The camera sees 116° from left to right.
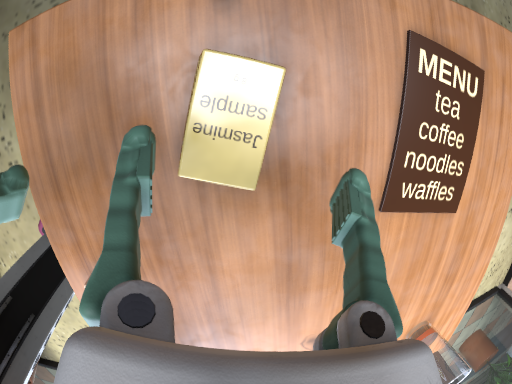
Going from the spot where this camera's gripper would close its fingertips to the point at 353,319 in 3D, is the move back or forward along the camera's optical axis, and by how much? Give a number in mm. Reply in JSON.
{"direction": "back", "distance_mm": 73}

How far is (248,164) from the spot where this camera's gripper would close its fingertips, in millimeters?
78

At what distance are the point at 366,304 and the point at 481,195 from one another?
399 millimetres

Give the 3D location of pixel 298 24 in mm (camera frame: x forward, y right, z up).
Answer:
(195, 39, 153)

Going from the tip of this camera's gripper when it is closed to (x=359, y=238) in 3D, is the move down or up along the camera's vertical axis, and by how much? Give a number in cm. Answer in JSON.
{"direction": "down", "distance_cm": 3.3}

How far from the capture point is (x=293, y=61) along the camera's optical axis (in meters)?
0.207

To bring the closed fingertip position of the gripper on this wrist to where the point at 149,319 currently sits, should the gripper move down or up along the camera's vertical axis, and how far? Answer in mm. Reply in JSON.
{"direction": "down", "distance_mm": 42}

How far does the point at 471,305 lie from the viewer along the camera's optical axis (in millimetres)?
1678

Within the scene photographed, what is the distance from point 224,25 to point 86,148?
17.6cm

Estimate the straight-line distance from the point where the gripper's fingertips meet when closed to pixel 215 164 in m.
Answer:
0.081

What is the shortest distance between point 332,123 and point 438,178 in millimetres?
167

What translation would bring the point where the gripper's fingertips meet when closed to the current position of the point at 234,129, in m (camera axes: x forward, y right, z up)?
(0.066, -0.014, 0.038)

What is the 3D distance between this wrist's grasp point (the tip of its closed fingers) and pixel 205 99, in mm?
89

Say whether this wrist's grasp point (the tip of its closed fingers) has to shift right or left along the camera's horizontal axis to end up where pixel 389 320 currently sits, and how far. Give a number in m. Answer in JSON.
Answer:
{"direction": "right", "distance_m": 0.044}

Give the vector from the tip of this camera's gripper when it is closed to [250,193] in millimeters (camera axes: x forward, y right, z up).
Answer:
(113, -2, -15)

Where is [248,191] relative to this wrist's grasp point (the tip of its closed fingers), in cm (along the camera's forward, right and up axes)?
(11.2, -0.4, -1.3)

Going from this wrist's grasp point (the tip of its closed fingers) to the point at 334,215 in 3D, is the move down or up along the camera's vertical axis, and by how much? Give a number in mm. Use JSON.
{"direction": "down", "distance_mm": 26}

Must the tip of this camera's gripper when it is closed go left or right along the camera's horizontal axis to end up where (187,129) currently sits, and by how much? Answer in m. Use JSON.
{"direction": "left", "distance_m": 0.052}

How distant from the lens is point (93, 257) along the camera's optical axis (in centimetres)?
25.5

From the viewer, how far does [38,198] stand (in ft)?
0.724
